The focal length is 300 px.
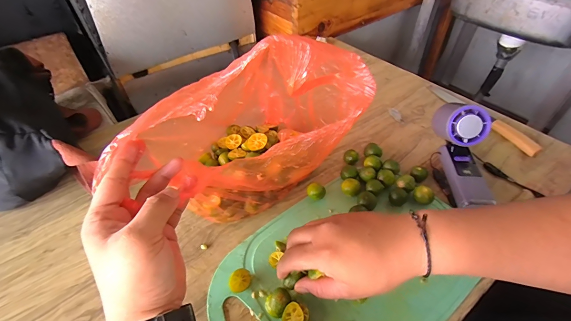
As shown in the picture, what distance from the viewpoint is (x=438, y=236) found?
10.58 inches

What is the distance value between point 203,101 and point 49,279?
305 mm

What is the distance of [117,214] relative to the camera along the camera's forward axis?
0.835 ft

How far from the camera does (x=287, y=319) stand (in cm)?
30.2

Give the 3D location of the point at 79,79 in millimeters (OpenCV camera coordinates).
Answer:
(-485, -190, 703)

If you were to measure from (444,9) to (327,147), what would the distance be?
1142 mm

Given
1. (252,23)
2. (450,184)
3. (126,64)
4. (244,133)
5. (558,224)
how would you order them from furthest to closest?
(252,23), (126,64), (244,133), (450,184), (558,224)

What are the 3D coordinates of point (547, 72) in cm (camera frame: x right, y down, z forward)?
(99.3, -33.3, 113.1)

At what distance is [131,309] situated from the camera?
0.216 metres

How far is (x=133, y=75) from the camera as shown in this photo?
0.733m

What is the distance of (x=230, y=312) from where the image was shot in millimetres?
327

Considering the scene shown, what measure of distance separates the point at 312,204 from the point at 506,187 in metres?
0.280

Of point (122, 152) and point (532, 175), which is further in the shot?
point (532, 175)

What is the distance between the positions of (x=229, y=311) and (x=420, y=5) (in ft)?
3.585

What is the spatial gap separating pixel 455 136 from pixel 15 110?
0.610m

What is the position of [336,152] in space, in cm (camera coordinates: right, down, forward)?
(8.4, -1.3, 49.3)

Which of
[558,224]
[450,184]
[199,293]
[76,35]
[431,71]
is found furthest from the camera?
[431,71]

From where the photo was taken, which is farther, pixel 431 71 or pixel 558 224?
pixel 431 71

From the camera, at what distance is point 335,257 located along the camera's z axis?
271 mm

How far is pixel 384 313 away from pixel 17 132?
48.9cm

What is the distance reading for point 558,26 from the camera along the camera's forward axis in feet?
2.543

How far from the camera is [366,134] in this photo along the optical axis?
1.711 feet

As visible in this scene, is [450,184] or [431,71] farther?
[431,71]
